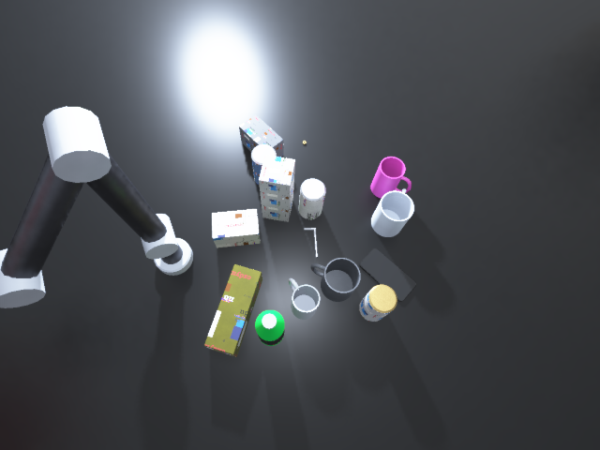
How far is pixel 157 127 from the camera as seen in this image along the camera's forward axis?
45.97 inches

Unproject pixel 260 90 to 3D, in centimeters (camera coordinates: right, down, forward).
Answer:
(-13.2, -44.5, 124.5)

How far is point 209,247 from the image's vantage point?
3.333 ft

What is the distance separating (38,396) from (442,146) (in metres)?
1.265

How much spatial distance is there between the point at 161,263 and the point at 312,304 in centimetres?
39.7

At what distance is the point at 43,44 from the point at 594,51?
1966mm

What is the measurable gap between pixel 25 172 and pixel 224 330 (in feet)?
2.508

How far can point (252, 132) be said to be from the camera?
42.44 inches

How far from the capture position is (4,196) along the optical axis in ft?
3.446

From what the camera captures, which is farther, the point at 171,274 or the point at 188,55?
the point at 188,55

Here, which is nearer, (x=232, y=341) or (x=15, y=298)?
(x=15, y=298)

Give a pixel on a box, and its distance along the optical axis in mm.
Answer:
(234,310), 881 mm

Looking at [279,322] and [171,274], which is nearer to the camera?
[279,322]

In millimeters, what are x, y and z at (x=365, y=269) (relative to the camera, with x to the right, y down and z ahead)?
(173, 118, 1002)

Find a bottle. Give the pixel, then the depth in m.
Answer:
(270, 327), 0.779 m

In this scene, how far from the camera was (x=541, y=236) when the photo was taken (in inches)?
42.28

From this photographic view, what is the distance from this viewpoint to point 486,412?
88.3cm

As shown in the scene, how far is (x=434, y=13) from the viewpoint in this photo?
1.435 m

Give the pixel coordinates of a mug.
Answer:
(394, 209)

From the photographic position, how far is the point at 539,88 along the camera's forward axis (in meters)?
1.304
